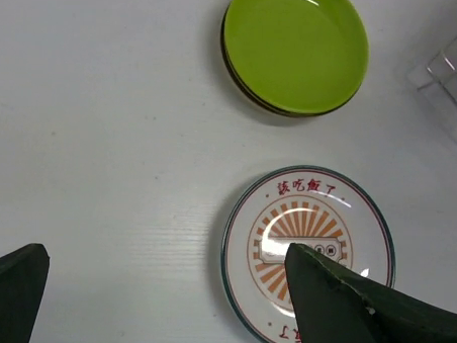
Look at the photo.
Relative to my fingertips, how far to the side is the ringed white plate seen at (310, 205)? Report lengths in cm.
right: 13 centimeters
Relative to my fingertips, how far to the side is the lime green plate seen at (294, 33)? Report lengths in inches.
right: 5 inches
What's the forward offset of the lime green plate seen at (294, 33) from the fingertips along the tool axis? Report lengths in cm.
30 centimeters
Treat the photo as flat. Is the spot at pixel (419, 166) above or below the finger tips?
above
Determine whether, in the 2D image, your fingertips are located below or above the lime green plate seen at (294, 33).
below
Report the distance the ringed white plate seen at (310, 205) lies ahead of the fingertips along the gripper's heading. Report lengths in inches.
6 inches
